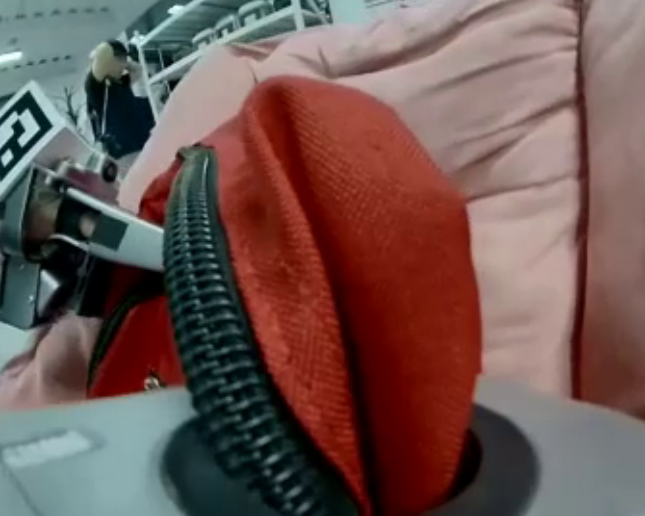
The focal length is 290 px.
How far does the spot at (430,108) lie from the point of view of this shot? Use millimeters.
around 211 millimetres
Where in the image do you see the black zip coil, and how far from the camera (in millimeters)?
(239,361), 51 millimetres
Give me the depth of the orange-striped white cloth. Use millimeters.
not found
